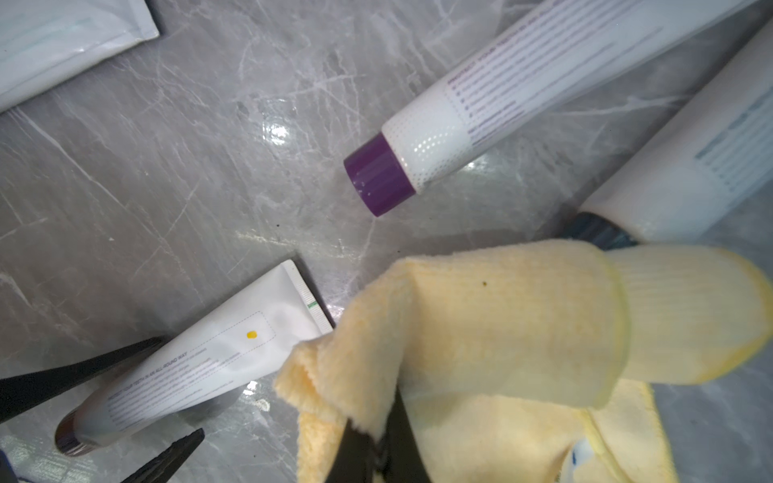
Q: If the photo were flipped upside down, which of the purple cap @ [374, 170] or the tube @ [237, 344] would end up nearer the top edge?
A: the tube
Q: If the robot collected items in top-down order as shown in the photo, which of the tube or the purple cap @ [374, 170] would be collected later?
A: the tube
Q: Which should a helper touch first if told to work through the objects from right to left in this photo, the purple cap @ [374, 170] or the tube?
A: the purple cap
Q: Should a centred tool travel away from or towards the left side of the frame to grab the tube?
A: towards
